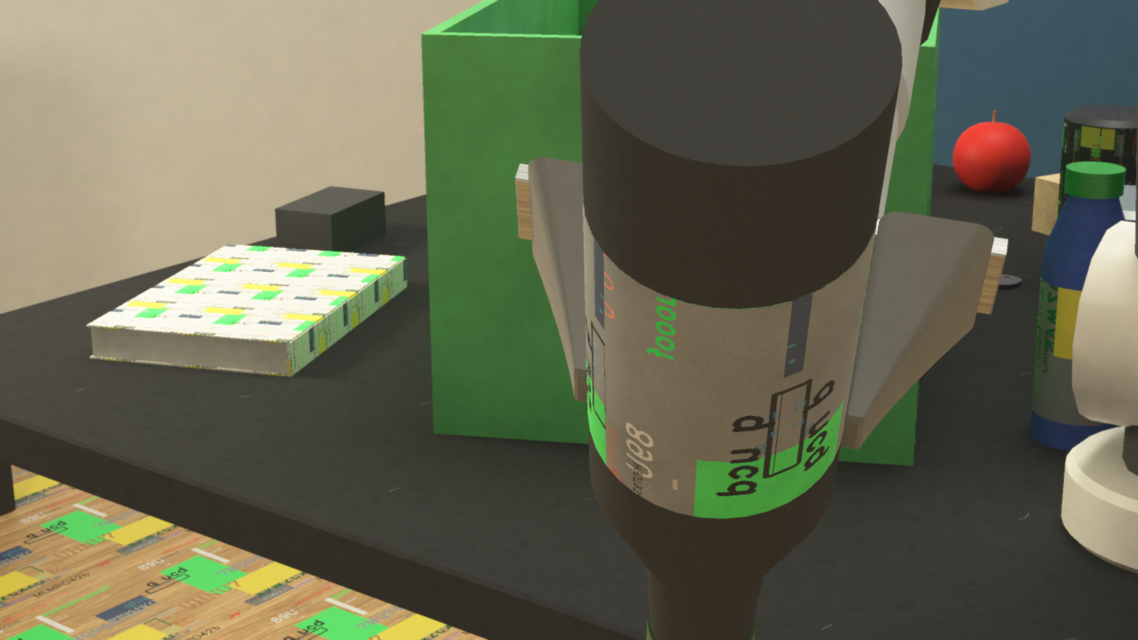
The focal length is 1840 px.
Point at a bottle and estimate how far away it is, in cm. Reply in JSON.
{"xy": [726, 278], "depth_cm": 35.0}
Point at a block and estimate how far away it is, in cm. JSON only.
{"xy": [332, 220], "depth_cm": 135.0}
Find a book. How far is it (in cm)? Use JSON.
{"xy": [249, 309], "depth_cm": 116.5}
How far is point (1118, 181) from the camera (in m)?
0.949
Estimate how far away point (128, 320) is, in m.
1.146
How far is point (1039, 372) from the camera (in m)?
0.988
